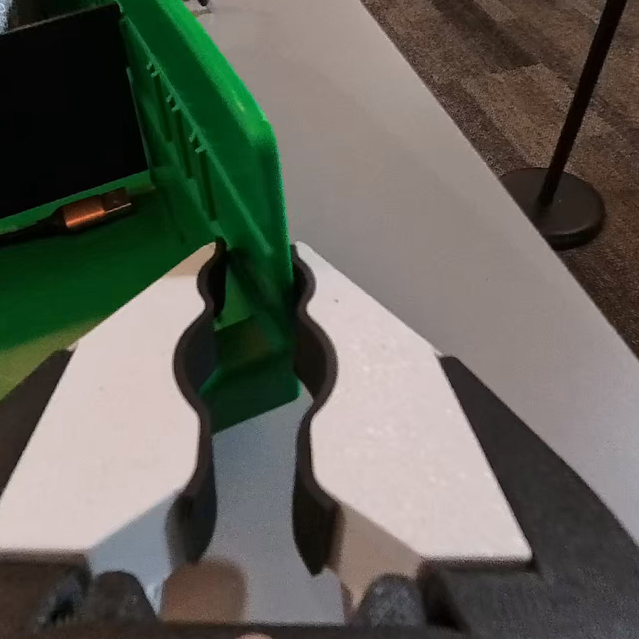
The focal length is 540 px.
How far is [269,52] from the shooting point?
12.66 inches

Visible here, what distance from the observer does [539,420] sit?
0.587 ft

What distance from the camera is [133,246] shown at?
0.219 metres

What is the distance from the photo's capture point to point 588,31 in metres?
1.741

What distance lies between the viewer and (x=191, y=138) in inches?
5.70

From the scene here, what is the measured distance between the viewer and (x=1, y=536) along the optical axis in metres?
0.062

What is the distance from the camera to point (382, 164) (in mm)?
255

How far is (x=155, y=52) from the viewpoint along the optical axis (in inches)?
6.43

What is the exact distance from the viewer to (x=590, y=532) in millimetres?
72
